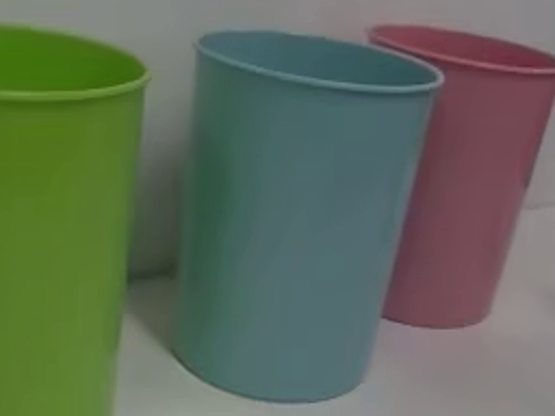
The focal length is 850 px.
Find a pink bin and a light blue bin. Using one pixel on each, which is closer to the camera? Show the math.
Pink bin: pixel (484, 137), depth ≈ 60.0 cm
Light blue bin: pixel (295, 185), depth ≈ 48.5 cm
Comparison: 48.5 < 60.0
Closer to the camera: light blue bin
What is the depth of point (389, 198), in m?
0.510
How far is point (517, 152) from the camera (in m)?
0.613
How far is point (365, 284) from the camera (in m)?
0.534
